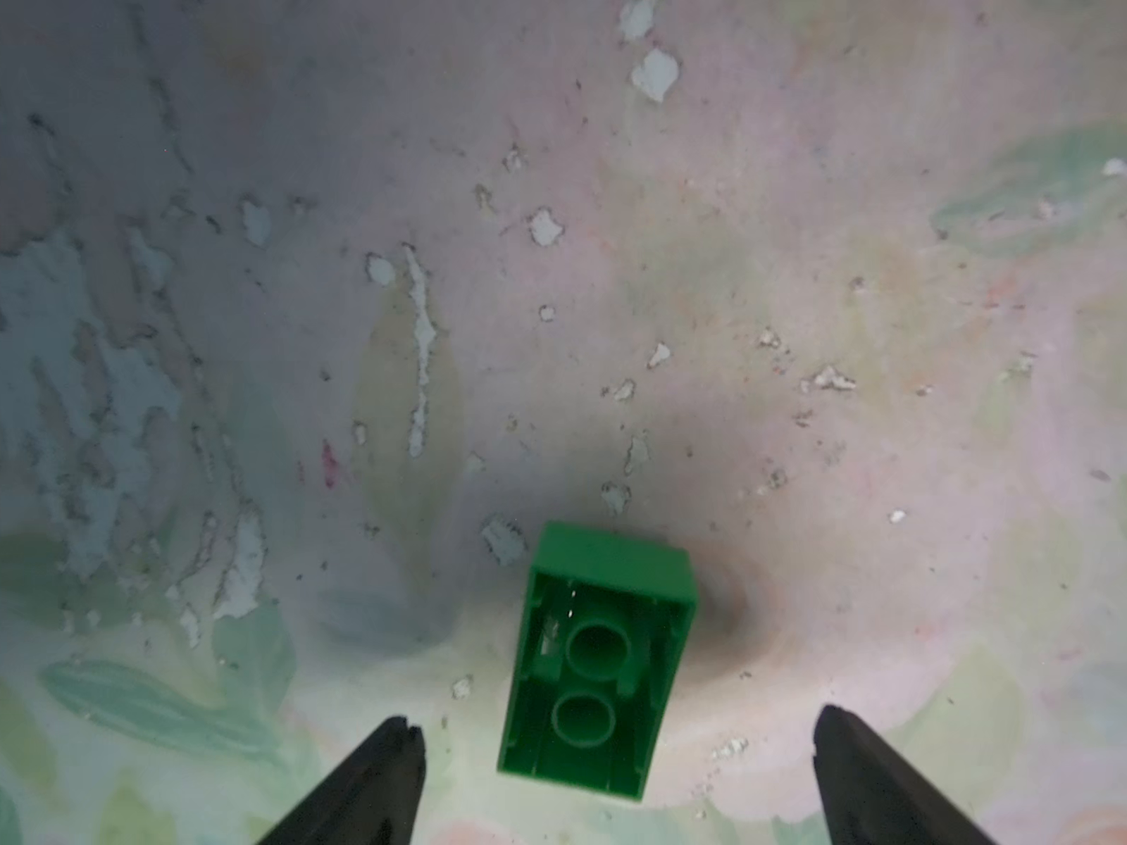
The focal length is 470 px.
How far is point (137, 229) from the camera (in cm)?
9.1
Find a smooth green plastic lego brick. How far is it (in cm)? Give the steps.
Pixel: (611, 600)
Opposite edges: (571, 785), (624, 537)
Apparent size = √((624 − 571)² + (785 − 537)²) = 254 px
True size ≈ 5.3 cm
Distance = focal length × true size / apparent size = 470 × 5.3 / 254 = 9.8 cm
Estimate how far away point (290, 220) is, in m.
0.090
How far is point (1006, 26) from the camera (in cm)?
7.8
